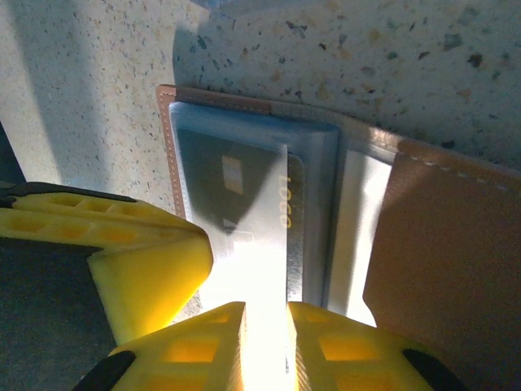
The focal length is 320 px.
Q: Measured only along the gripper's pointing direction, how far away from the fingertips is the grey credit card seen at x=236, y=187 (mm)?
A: That'd be 21 mm.
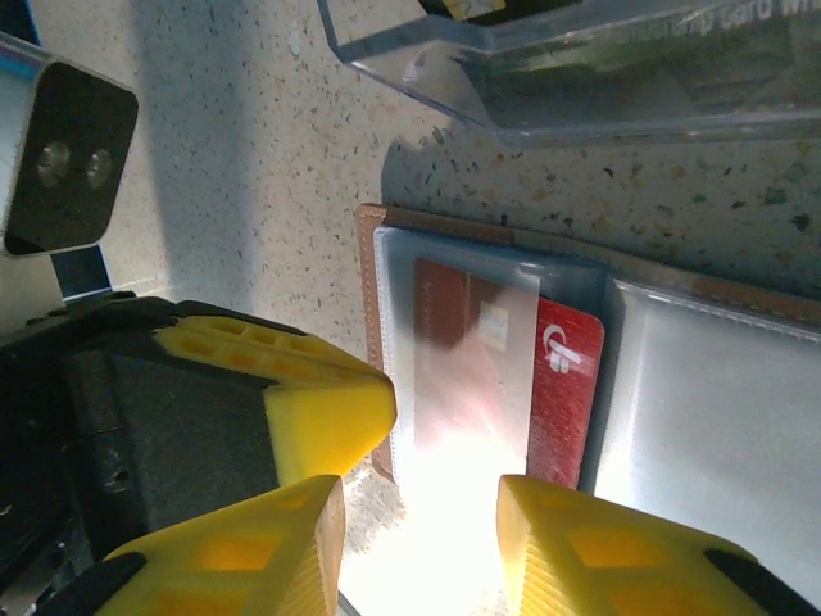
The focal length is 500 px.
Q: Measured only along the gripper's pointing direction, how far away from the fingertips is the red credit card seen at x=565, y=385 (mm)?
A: That'd be 21 mm.
